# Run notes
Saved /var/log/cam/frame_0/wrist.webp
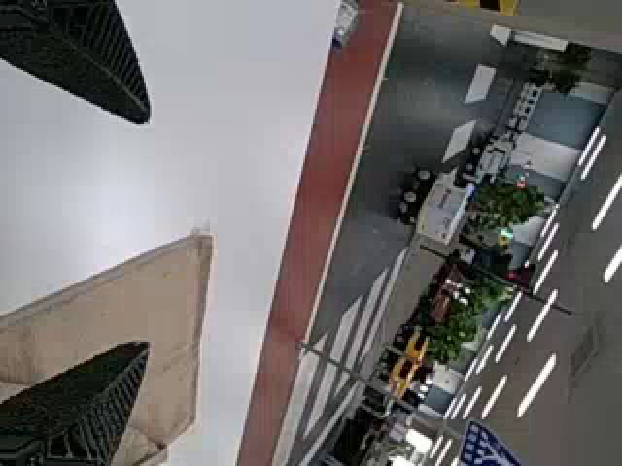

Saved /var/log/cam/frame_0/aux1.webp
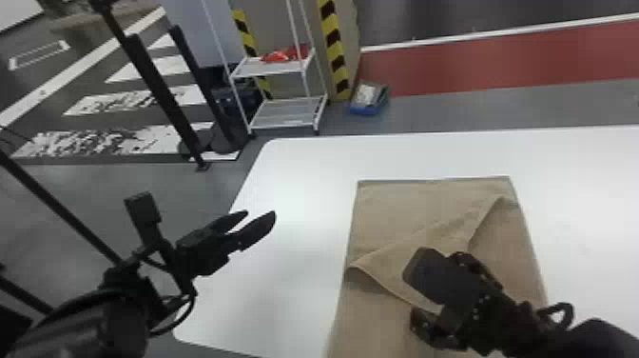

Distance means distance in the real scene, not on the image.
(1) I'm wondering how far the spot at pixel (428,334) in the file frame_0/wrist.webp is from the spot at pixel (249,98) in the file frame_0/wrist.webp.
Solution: Just about 10.1 m.
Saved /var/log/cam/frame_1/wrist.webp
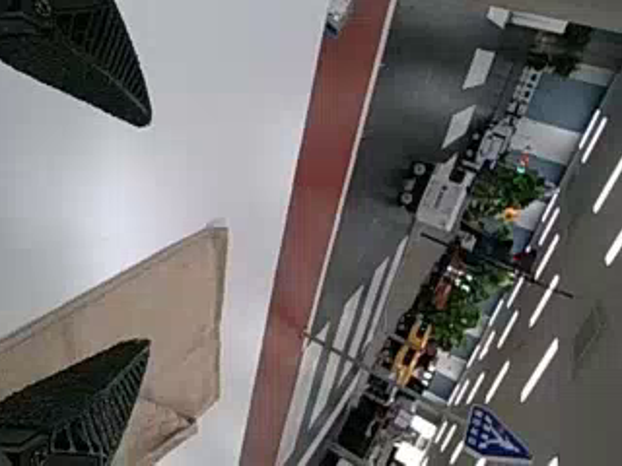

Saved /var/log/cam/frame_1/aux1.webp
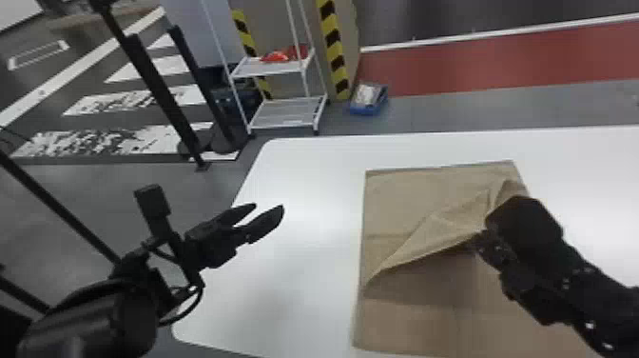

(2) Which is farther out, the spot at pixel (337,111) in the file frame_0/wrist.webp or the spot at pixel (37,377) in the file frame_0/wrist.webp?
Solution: It's the spot at pixel (337,111) in the file frame_0/wrist.webp.
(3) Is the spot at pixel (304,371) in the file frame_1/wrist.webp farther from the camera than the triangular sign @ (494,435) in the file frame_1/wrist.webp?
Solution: yep
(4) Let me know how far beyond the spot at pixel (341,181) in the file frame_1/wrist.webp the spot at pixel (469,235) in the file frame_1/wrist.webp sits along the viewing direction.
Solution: By about 5.4 m.
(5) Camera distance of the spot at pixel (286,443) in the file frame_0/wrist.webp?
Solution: About 4.9 m.
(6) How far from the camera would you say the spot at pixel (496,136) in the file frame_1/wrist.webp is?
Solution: Looks like 9.1 m.
